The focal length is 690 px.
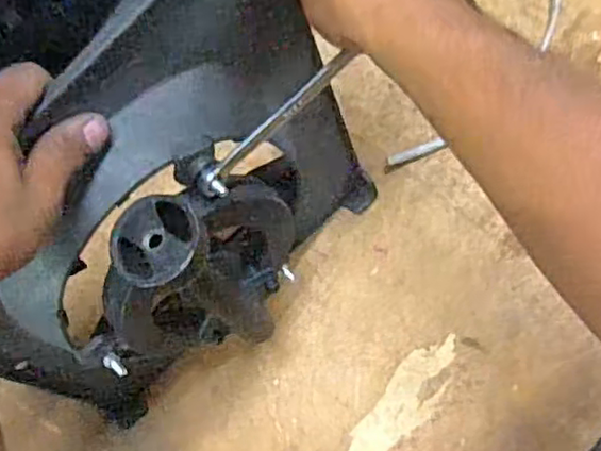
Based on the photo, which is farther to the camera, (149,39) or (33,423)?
(33,423)

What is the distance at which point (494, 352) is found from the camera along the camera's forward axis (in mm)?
565

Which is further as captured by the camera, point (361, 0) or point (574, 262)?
point (361, 0)

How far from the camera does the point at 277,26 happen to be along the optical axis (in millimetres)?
404

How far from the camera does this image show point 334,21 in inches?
14.68

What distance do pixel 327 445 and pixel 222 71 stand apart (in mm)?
321

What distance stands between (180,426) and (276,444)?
0.280 feet

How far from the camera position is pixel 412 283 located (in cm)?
58.7

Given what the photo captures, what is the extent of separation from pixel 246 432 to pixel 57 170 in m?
0.319

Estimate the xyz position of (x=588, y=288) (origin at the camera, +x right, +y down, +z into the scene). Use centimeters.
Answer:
(11.9, 2.8, 29.5)

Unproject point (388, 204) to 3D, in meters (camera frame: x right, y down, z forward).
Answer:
(0.073, -0.014, 0.603)

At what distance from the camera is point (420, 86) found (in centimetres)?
34.8

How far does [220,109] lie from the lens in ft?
1.311

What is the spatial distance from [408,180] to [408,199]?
16mm

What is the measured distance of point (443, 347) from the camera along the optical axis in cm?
57.1

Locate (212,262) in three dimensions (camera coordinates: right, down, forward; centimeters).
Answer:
(-5.8, 2.5, 44.4)

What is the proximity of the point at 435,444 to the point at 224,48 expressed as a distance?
0.349m

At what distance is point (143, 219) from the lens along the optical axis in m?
0.345

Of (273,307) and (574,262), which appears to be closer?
(574,262)

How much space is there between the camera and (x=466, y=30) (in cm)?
33.3

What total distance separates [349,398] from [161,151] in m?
0.288

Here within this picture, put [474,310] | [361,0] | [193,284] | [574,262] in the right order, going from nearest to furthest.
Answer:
1. [574,262]
2. [361,0]
3. [193,284]
4. [474,310]

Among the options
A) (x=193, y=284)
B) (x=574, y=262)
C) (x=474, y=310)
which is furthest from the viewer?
(x=474, y=310)
